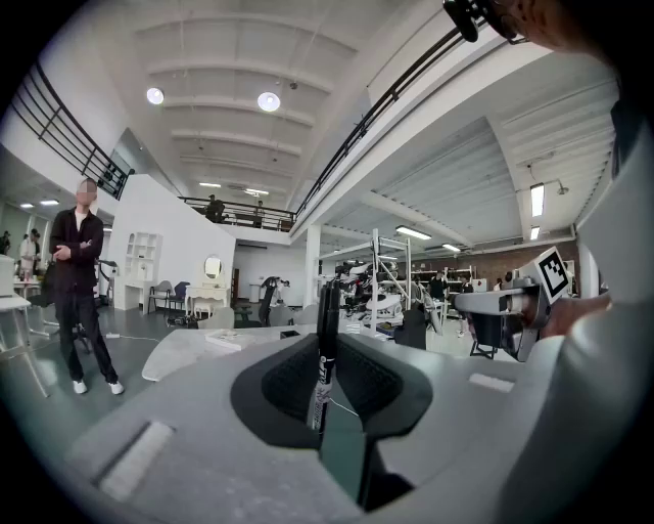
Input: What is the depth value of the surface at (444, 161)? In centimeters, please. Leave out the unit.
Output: 154
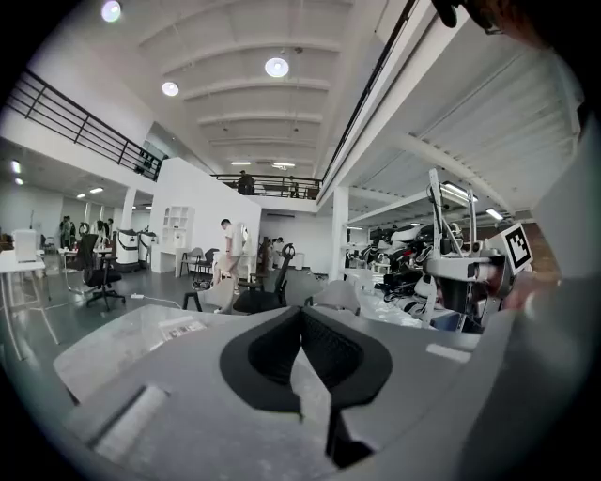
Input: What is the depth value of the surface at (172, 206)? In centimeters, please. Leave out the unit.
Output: 339
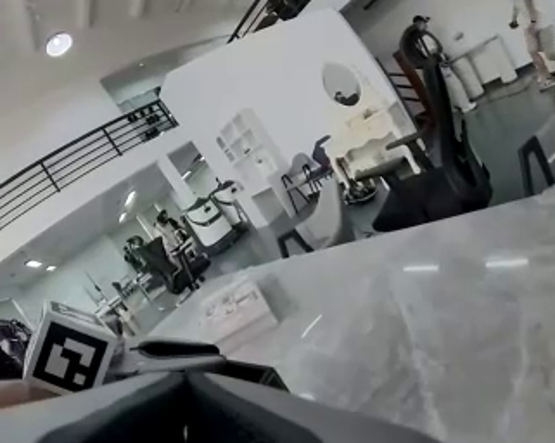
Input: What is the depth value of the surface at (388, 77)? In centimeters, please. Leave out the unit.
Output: 312
